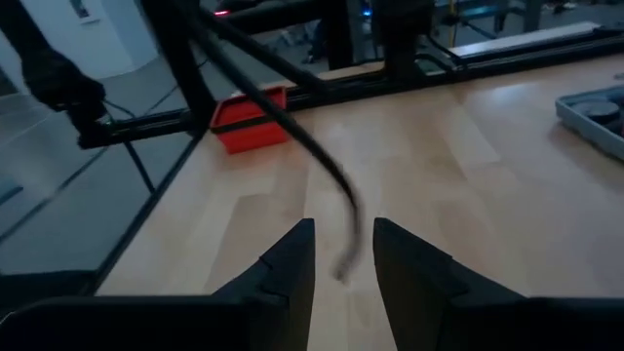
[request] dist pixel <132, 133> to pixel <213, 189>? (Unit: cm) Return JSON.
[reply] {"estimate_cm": 32.2}
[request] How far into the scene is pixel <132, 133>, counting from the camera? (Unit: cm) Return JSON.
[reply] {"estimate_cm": 61.9}
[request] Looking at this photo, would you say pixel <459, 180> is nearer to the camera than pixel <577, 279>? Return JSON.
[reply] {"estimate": false}
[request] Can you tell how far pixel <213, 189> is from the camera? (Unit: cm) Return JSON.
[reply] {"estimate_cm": 41.4}
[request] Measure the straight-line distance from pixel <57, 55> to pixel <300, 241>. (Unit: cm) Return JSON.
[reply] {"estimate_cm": 67.3}
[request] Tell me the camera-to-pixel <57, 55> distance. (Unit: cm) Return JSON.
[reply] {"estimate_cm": 53.9}
